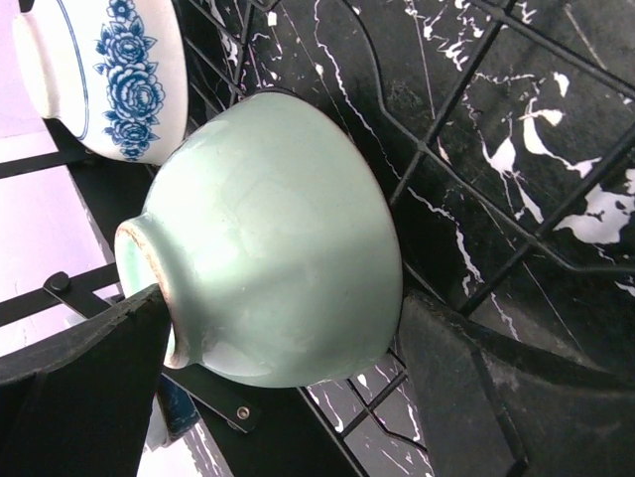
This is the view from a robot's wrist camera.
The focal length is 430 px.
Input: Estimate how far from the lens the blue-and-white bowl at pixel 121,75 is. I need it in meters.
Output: about 0.192 meters
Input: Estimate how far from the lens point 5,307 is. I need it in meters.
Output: about 0.186 meters
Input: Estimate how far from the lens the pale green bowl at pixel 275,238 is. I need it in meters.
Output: about 0.118 meters
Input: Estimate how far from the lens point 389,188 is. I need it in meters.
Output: about 0.166 meters
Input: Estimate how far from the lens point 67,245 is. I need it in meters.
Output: about 0.574 meters
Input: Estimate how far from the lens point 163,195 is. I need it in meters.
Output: about 0.131 meters
